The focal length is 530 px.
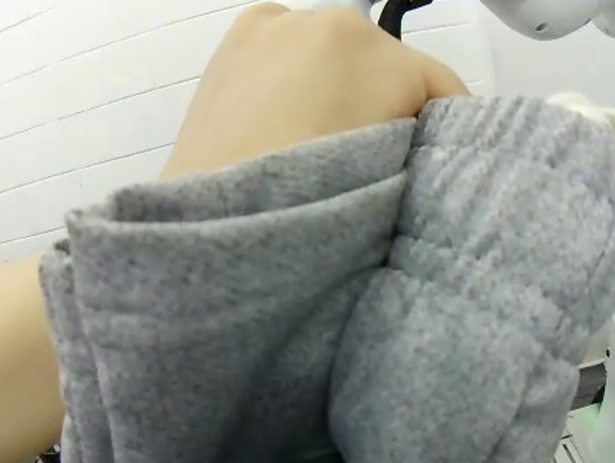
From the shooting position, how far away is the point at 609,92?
1528 millimetres

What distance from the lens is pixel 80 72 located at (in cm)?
155.8

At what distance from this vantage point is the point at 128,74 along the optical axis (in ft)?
5.146

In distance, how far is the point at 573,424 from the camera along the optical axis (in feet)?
2.619

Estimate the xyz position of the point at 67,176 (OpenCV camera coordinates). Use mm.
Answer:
(-812, -192, 1651)

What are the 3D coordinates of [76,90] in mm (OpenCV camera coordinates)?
(-756, -469, 1575)

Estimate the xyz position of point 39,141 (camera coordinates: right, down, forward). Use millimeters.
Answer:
(-909, -314, 1616)

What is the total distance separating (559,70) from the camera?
4.979ft

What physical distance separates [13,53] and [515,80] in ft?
5.440

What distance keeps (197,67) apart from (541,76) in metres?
1.096

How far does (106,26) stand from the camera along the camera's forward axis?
59.80 inches

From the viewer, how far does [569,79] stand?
1.525 metres

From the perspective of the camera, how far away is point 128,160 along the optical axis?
5.390ft

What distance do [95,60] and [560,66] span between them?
4.927ft

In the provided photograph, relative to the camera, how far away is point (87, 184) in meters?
1.660
